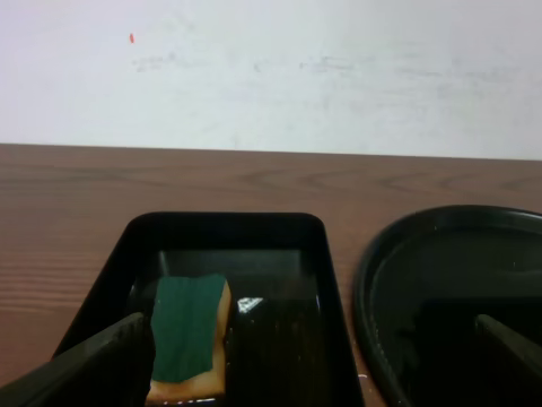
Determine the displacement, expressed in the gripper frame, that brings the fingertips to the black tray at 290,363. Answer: It needs 1.4 cm to the left, 15.4 cm down and 12.2 cm forward.
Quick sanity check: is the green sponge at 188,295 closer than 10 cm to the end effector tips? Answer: No.
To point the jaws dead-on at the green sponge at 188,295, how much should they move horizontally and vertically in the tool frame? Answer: Aligning the claw with the green sponge at 188,295 in the end effector's frame takes 9.6 cm to the left and 12.1 cm down.
